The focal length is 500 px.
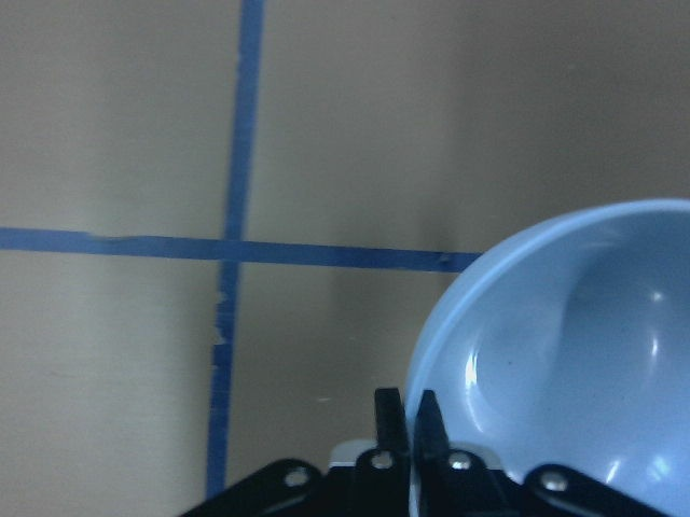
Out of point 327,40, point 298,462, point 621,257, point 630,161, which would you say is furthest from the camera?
point 630,161

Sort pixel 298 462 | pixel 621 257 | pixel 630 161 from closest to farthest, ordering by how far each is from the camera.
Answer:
pixel 298 462 < pixel 621 257 < pixel 630 161

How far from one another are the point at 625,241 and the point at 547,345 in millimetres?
49

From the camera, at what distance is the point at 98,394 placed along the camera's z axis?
0.804 feet

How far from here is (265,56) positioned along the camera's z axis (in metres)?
0.222

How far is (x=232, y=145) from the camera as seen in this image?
0.229m

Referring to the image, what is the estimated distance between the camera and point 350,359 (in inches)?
10.00

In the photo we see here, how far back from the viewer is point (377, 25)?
0.732ft

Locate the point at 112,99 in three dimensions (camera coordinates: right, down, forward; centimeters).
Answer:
(-10.4, -7.1, 22.1)

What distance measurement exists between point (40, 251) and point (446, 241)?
0.191 meters

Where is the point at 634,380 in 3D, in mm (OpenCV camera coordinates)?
(110, 46, 192)

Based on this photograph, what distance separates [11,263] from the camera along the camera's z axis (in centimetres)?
22.9

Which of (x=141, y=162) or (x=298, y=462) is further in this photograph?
(x=141, y=162)

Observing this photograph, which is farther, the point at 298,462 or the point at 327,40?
the point at 327,40

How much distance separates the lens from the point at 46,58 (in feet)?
0.707

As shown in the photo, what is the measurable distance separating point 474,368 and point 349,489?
0.101 meters

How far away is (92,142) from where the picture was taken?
0.223 metres

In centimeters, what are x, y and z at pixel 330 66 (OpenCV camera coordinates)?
(-0.8, -8.8, 22.5)

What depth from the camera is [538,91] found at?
0.235 m

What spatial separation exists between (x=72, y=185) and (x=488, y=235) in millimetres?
196

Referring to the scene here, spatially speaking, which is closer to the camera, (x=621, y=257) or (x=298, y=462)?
(x=298, y=462)

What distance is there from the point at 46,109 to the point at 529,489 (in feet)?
0.772

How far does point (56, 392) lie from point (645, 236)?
26.4 centimetres
